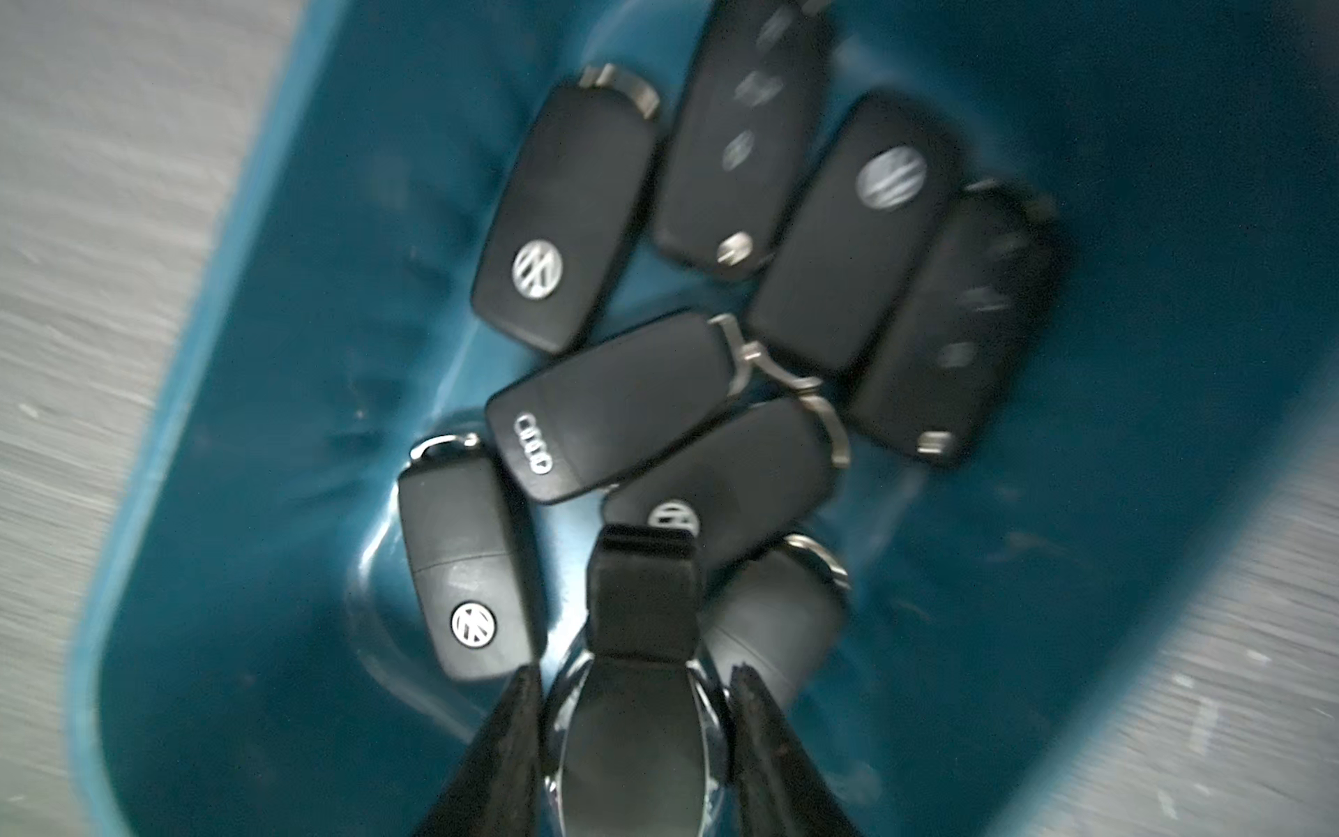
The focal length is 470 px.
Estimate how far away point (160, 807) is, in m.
0.094
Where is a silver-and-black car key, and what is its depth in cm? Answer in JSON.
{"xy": [471, 562], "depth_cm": 12.5}
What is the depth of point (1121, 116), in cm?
9.5
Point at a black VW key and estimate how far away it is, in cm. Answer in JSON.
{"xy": [886, 184], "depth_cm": 10.7}
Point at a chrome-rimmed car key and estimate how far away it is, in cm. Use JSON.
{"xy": [602, 411], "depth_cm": 11.7}
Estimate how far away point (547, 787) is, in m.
0.076
